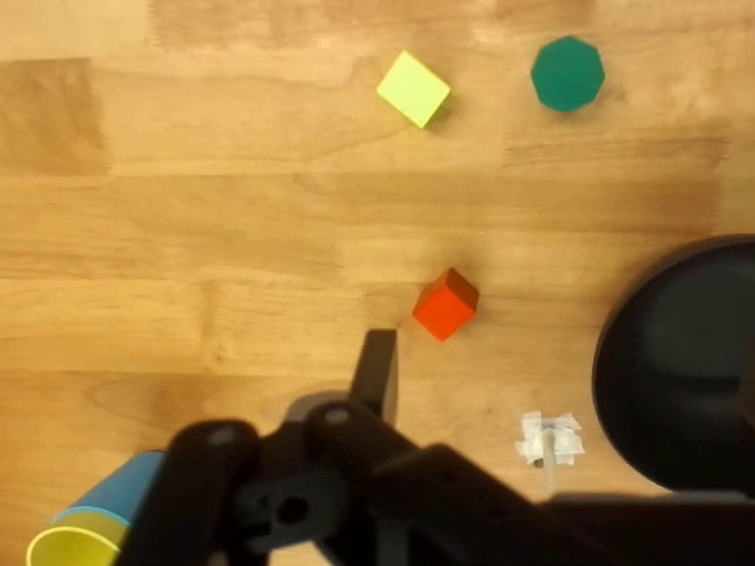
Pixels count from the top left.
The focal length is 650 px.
(1) How wide is the green block at pixel (x=567, y=72) where the fingers would close on it? (in m) Number only.
Solution: 0.037
(2) Quick check: width of the boxy yellow block at pixel (x=410, y=87)? (in m) Number only.
Solution: 0.034
